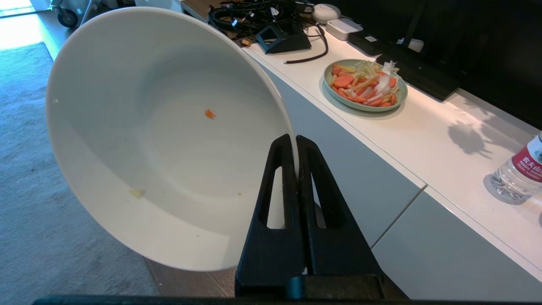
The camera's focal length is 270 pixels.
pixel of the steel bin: not visible
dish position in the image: column 160, row 135
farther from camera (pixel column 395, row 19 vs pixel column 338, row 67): pixel column 395, row 19
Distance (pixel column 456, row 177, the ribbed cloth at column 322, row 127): ribbed cloth not visible
